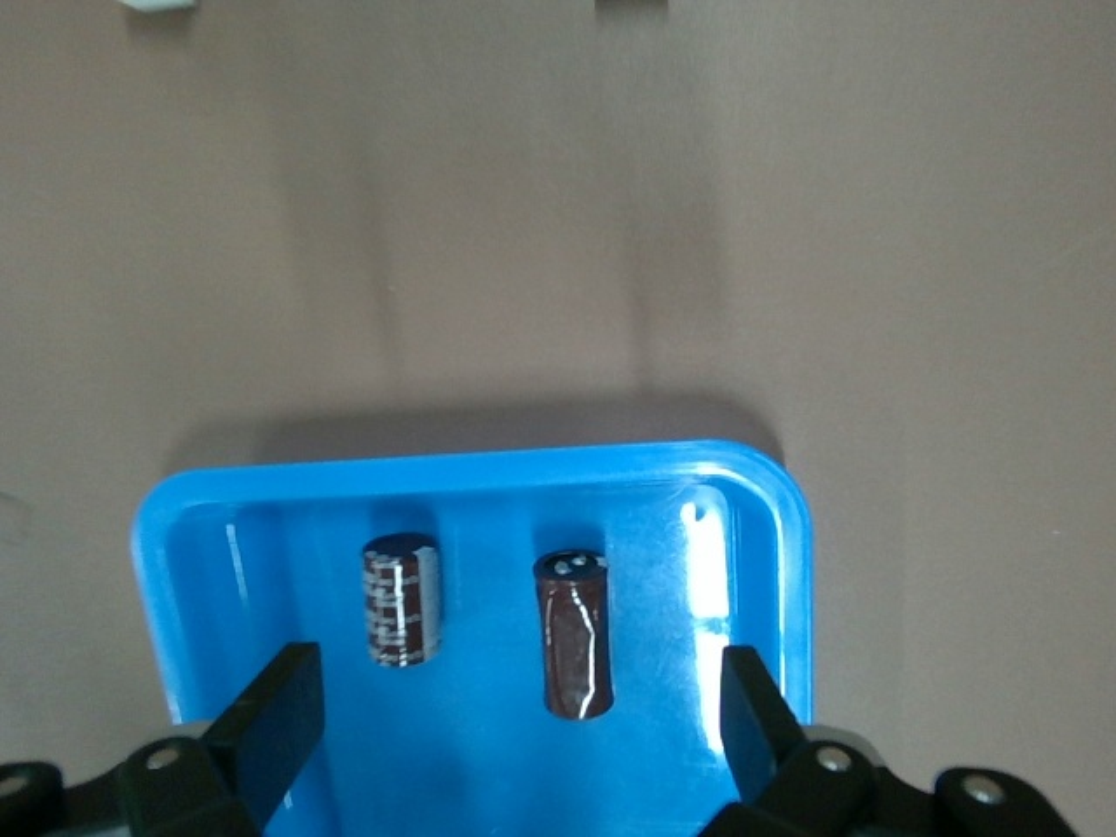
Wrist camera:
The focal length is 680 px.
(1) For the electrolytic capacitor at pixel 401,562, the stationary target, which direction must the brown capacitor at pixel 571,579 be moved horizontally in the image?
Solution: left
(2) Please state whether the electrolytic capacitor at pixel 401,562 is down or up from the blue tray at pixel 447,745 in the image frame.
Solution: up
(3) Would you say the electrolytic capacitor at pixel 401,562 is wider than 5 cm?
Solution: no
